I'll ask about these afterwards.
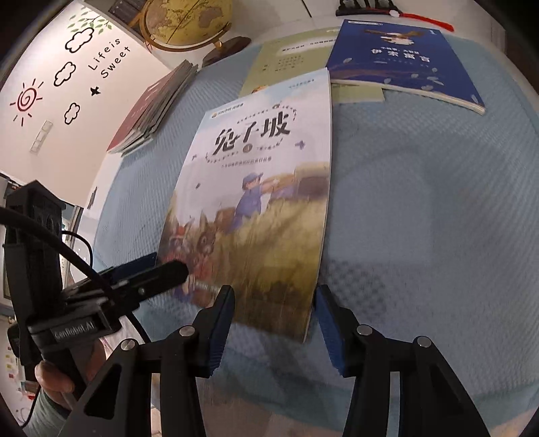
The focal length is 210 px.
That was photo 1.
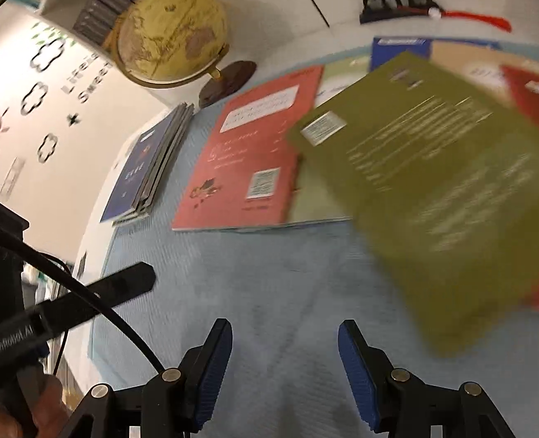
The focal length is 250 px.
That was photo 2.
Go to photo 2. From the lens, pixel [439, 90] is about 15.0 cm away.
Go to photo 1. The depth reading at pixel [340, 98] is 14.5 cm.
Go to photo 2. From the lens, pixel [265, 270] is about 19.0 cm away.
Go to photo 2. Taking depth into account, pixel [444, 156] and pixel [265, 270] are 15.3 cm apart.
